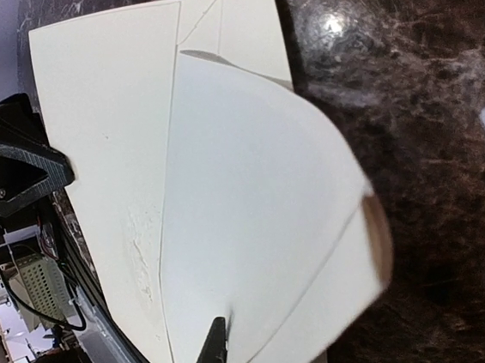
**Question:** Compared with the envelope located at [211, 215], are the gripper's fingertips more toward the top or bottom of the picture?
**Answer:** bottom

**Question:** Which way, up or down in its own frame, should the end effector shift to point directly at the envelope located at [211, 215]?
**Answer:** up

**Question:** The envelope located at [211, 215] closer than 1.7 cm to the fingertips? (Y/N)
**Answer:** N

